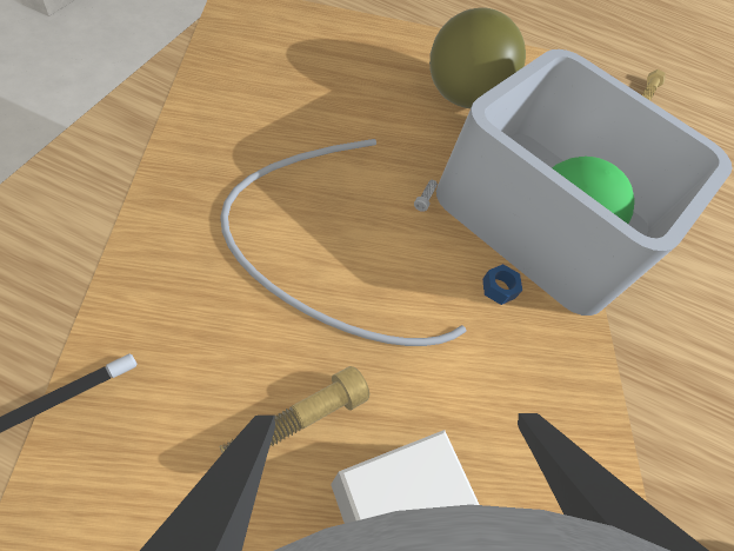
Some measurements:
more distant of the spot at (x=121, y=515) / the bolt at (x=425, y=197) ... The bolt at (x=425, y=197)
range the bin at (x=554, y=211) to the pencil at (x=35, y=407) ... 264 mm
the pencil at (x=35, y=407) z distance from camera ... 227 mm
measured distance the bolt at (x=425, y=197) to the ball at (x=475, y=54) ... 101 mm
sensor-to-ball at (x=475, y=54) distance ... 341 mm
the spot at (x=121, y=515)–the nut at (x=505, y=277) distance ... 227 mm
